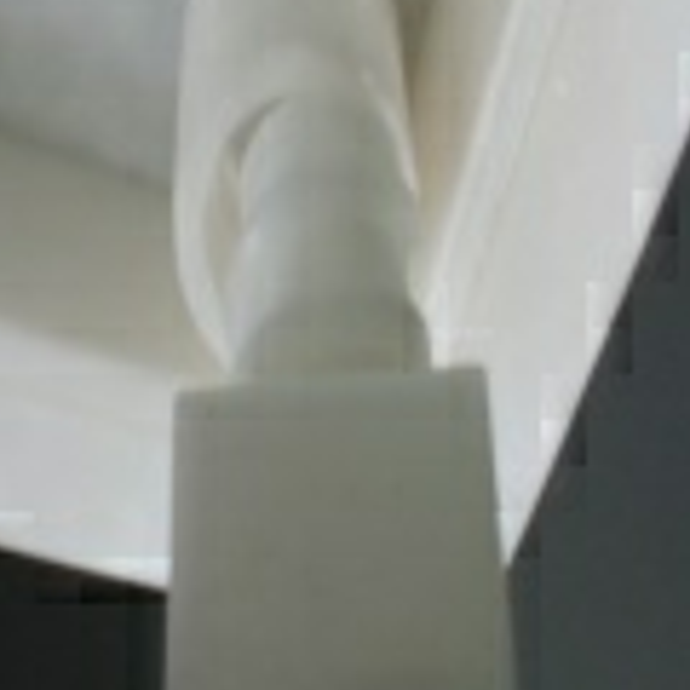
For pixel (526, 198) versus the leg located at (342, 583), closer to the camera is the leg located at (342, 583).
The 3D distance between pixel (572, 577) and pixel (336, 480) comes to 13 centimetres.
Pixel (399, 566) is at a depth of 8 centimetres.
